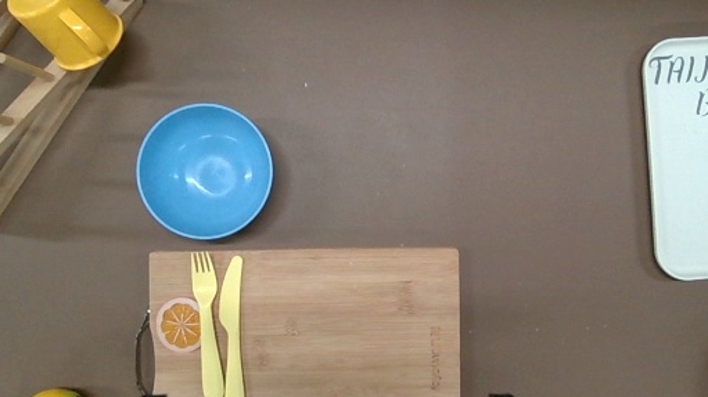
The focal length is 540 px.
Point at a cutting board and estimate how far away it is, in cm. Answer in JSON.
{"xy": [330, 345], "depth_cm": 57.0}
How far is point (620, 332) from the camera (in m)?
0.589
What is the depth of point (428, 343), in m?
0.570
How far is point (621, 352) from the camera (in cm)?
58.9
